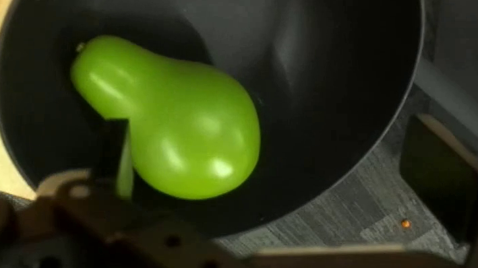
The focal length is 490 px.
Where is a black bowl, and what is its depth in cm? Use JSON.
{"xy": [338, 46], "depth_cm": 24.1}
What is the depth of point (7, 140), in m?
0.181
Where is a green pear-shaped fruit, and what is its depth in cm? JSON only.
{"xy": [196, 126], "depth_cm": 21.0}
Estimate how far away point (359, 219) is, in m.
1.860
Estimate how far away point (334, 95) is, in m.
0.247
